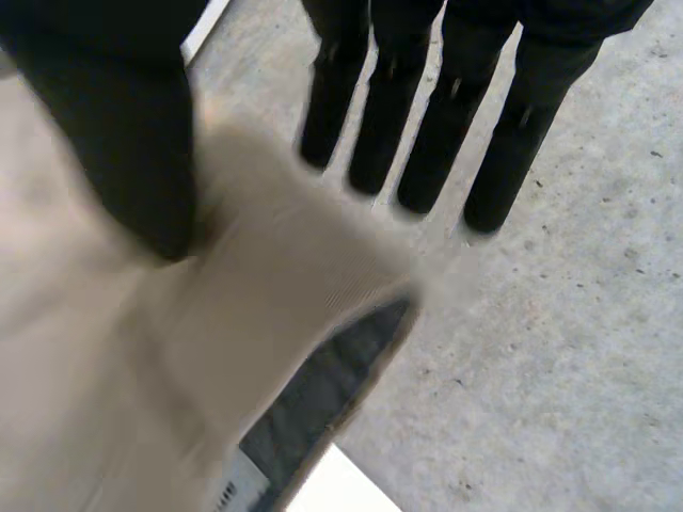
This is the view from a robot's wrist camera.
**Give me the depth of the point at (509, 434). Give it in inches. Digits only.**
19.1

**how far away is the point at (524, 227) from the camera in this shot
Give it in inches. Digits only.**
20.4

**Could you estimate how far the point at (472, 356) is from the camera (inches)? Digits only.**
20.3

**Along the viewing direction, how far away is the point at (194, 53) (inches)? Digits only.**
31.6

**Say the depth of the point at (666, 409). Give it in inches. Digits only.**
17.0

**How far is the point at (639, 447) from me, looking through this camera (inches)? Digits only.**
17.1

